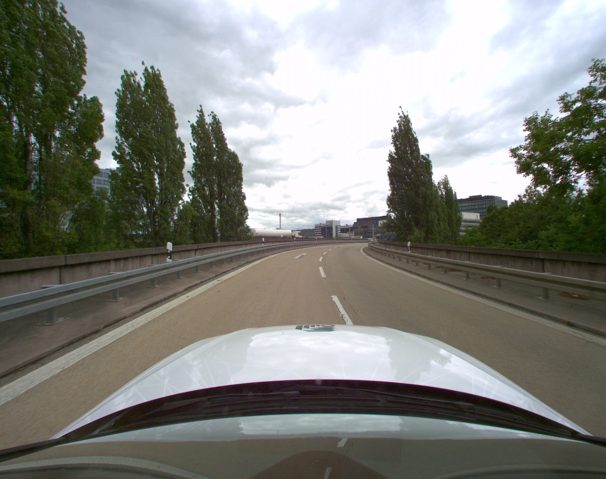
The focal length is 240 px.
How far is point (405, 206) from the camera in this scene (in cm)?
2494

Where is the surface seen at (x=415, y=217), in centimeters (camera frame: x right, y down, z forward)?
(1306, -247, 2743)

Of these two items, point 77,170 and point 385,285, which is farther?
point 77,170

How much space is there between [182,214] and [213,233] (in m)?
8.09

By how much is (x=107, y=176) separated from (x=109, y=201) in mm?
2378

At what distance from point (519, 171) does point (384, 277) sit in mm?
7008

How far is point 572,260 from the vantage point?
18.3 ft

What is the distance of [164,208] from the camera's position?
73.4 feet

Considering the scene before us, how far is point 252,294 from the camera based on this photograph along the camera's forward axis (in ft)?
21.0

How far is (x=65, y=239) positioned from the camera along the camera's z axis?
46.4 ft

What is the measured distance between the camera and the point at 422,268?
431 inches

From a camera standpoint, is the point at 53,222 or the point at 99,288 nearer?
the point at 99,288

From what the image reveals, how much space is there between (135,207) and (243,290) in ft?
68.2

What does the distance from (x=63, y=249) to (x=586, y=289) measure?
22.0m

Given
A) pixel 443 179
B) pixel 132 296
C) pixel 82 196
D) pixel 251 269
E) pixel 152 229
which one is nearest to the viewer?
pixel 132 296

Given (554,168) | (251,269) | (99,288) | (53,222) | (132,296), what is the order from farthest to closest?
1. (53,222)
2. (251,269)
3. (554,168)
4. (132,296)
5. (99,288)

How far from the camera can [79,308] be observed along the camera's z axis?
194 inches

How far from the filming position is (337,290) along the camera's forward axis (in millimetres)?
6792

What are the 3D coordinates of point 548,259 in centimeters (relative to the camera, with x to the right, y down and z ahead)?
(661, 54, 624)

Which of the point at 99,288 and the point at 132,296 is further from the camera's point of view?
the point at 132,296

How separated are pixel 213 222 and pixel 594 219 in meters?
29.9

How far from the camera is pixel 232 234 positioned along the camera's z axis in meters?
29.2

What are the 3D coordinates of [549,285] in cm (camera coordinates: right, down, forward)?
(527, 98, 496)
